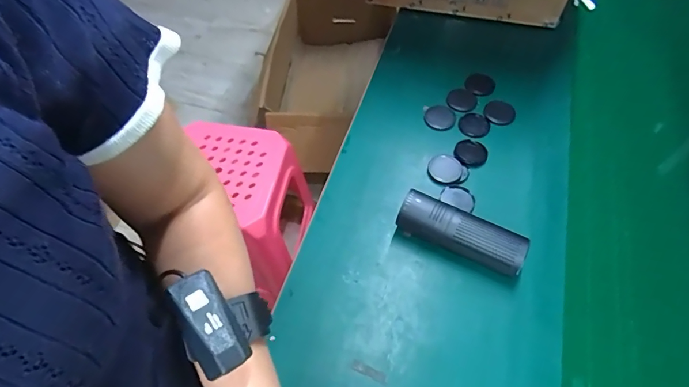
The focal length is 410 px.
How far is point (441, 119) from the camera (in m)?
0.69
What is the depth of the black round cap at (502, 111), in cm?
69.3
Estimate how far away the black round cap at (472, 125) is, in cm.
67.5
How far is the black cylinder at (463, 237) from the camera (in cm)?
54.2
